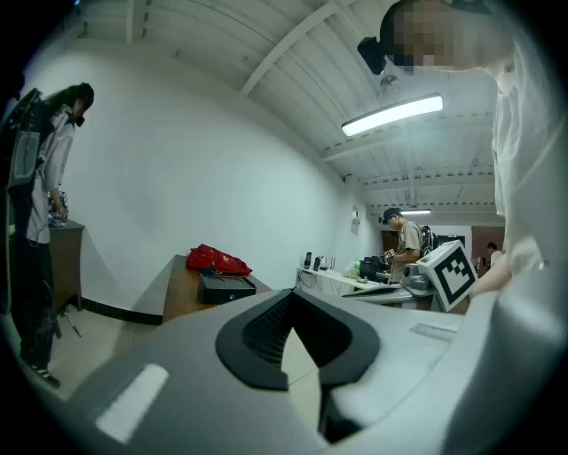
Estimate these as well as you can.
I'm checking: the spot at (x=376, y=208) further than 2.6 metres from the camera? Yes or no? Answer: yes
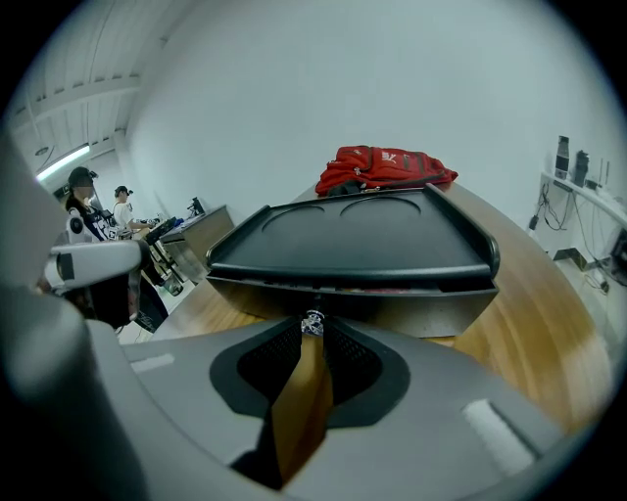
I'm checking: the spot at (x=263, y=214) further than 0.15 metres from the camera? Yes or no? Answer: yes
